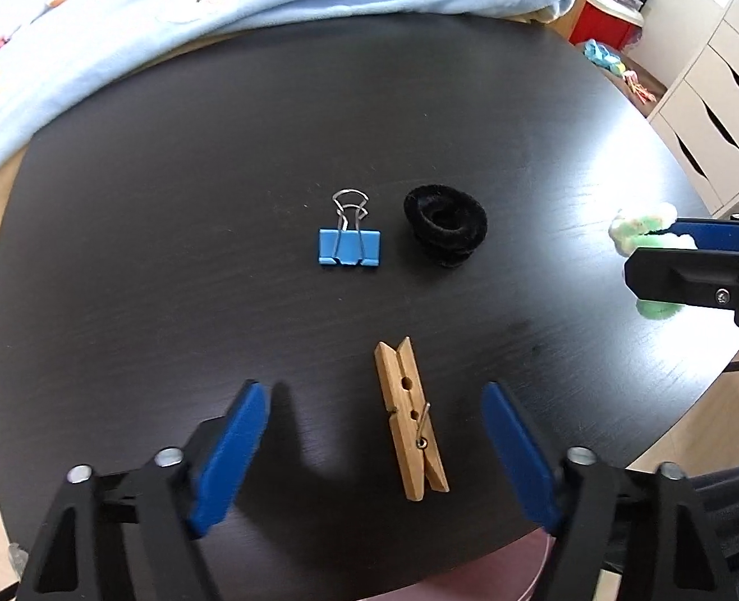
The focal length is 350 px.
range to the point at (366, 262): 5.7 inches
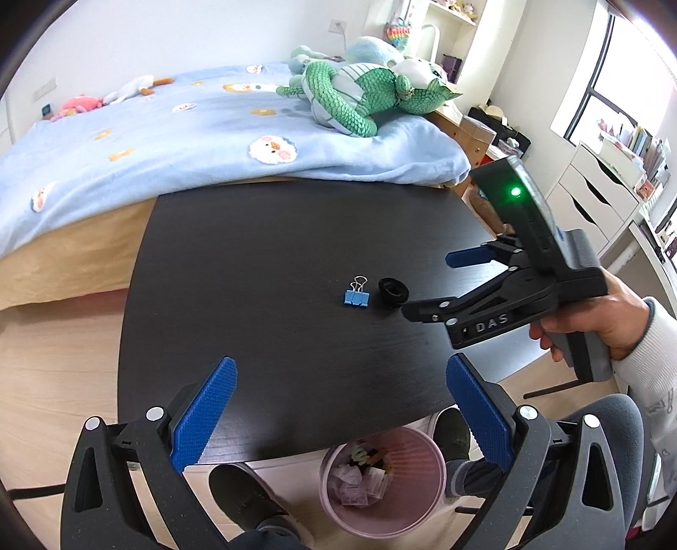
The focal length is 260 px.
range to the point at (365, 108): 18.3 inches
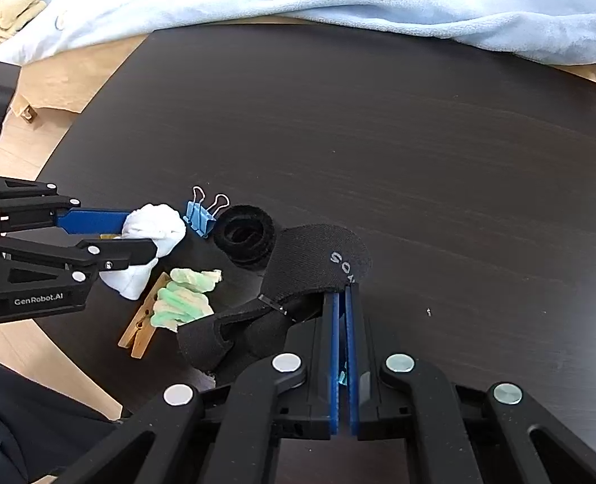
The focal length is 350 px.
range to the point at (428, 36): 11.0 inches
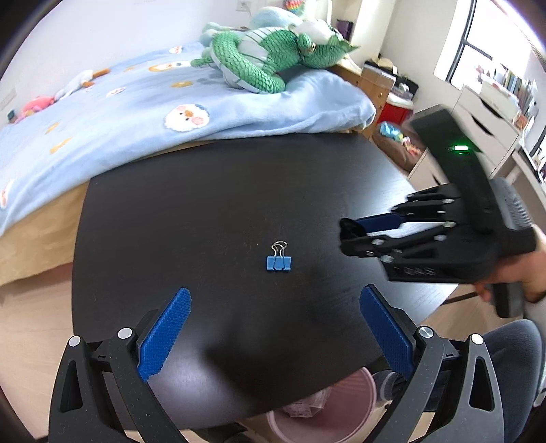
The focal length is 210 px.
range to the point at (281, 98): 14.8 inches
